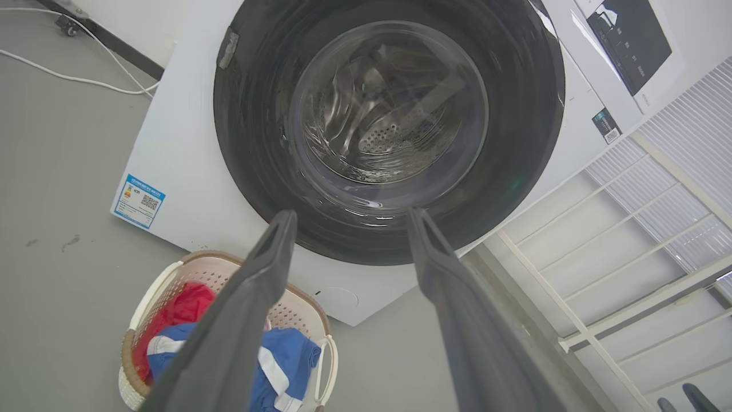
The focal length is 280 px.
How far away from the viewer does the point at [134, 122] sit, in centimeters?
~75.1 centimetres
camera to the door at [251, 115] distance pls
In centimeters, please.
~39.4 centimetres
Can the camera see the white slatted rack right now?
yep
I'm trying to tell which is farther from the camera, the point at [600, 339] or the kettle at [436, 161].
kettle not visible
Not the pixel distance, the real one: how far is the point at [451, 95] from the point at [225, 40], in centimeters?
~31.4 centimetres
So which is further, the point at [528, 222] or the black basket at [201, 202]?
can't see any black basket
